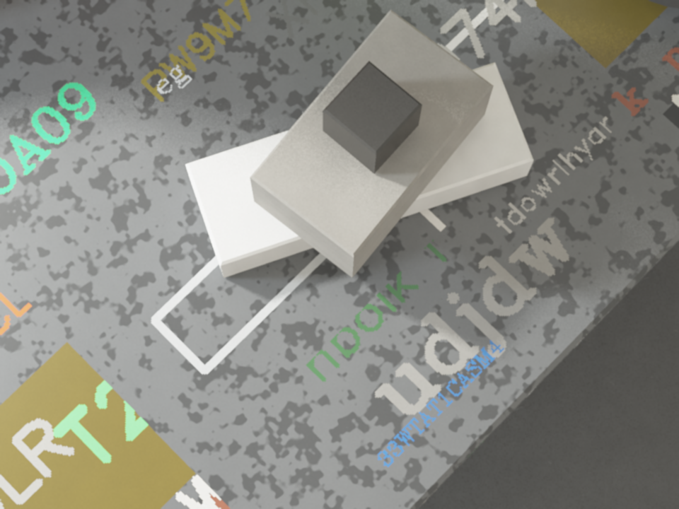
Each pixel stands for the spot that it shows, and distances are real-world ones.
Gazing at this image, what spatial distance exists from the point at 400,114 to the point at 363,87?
1.5 centimetres

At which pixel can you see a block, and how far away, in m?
(342,185), 0.531 m

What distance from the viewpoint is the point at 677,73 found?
601 millimetres

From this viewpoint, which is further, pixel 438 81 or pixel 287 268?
pixel 287 268

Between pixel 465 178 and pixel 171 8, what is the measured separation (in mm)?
138

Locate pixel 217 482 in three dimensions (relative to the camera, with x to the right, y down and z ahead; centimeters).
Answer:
(-4.5, 8.4, 56.3)

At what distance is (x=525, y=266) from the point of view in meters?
0.582

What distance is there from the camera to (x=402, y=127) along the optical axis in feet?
1.688

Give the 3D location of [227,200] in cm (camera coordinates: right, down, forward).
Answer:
(-4.1, -2.0, 56.5)

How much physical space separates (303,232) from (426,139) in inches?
2.19

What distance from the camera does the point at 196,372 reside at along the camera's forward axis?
57.2cm

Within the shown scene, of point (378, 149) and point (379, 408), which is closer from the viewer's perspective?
point (378, 149)

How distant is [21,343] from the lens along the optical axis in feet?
1.884

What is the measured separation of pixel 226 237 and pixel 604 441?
95.1 centimetres

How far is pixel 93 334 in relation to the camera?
0.575 metres

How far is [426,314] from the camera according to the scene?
57.8 centimetres

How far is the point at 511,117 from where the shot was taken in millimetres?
573
